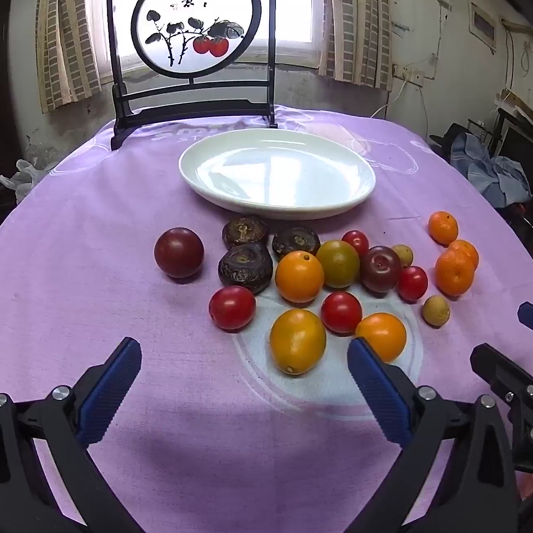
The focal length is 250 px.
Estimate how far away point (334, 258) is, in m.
0.186
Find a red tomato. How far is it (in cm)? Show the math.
Position in the image: (232, 306)
Edge pixels: (211, 318), (254, 296)
Apparent size = sqrt((254 - 211)^2 + (318 - 296)^2) = 48 px
Physical size: about 3.2 cm
Distance from the camera = focal length * physical size / apparent size = 250 * 3.2 / 48 = 16.7 cm
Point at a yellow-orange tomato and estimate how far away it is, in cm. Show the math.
Position in the image: (298, 335)
Edge pixels: (269, 342), (326, 342)
Apparent size = 326 - 269 = 57 px
Physical size: about 3.4 cm
Distance from the camera = focal length * physical size / apparent size = 250 * 3.4 / 57 = 14.9 cm
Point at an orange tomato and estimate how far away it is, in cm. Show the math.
Position in the image: (300, 274)
Edge pixels: (287, 300), (311, 253)
Apparent size = sqrt((311 - 287)^2 + (300 - 253)^2) = 53 px
Physical size: about 3.7 cm
Distance from the camera = focal length * physical size / apparent size = 250 * 3.7 / 53 = 17.5 cm
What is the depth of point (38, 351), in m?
0.154
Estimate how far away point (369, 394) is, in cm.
8.3
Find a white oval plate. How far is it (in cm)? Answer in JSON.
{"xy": [268, 173], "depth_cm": 32.2}
